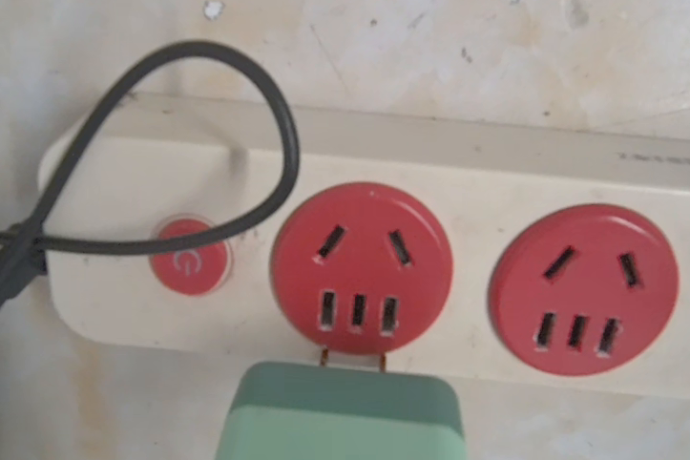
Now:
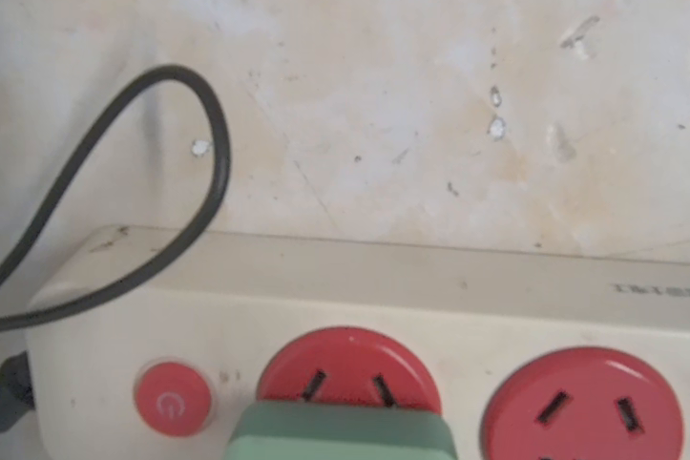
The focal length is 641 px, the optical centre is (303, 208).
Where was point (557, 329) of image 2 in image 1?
[568, 187]
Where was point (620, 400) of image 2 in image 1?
[623, 255]
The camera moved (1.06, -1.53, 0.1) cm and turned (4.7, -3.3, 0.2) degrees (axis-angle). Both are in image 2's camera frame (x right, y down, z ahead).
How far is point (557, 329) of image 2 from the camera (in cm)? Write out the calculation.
Same point in image 1: (568, 187)
Lens distortion: small, but non-square pixels can throw off triangulation
Depth ≈ 11.4 cm
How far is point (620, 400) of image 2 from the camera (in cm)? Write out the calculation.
Same point in image 1: (623, 255)
Lens distortion: small, but non-square pixels can throw off triangulation
Depth ≈ 11.6 cm
